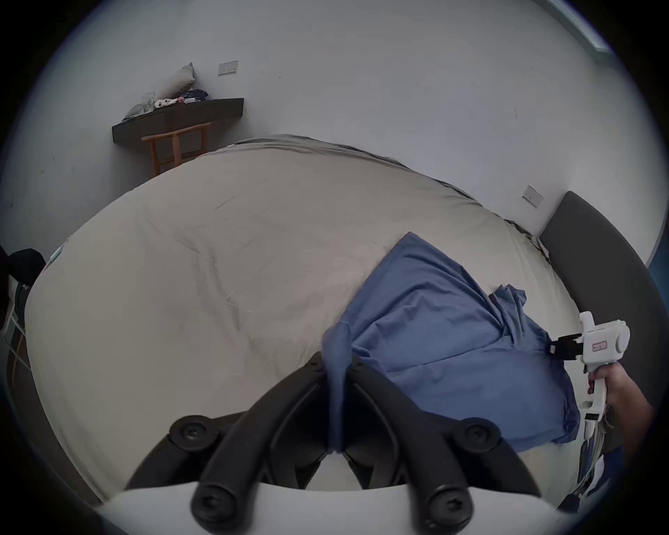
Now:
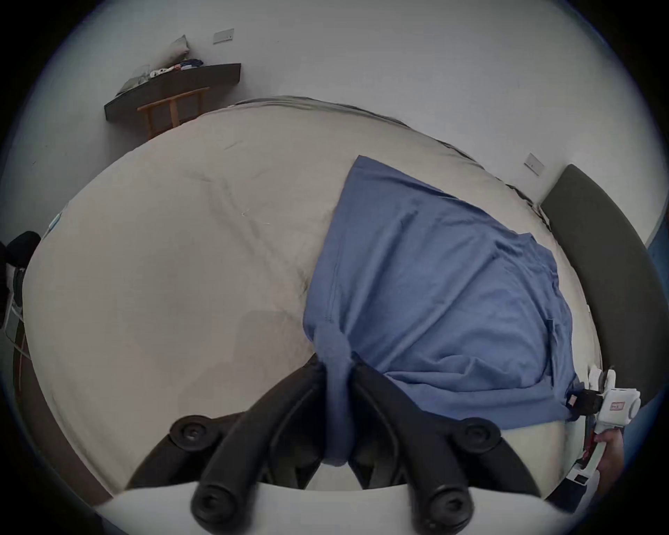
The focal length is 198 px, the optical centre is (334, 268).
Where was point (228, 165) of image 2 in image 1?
[218, 229]
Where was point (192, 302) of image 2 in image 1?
[183, 380]
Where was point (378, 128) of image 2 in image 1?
[375, 173]
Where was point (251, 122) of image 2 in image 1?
[247, 171]
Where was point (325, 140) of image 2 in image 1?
[317, 196]
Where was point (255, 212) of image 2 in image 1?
[238, 293]
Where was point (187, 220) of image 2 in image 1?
[177, 295]
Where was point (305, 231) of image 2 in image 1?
[283, 317]
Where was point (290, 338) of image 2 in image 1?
hidden
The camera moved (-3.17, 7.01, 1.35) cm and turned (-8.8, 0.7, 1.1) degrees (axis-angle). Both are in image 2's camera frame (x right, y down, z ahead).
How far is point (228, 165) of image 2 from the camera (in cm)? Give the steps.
Match in image 1: (218, 229)
Lens distortion: too large to triangulate
Depth by eye ≈ 29.4 cm
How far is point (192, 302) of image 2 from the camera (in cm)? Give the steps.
Match in image 1: (183, 380)
Lens distortion: too large to triangulate
Depth by eye ≈ 15.3 cm
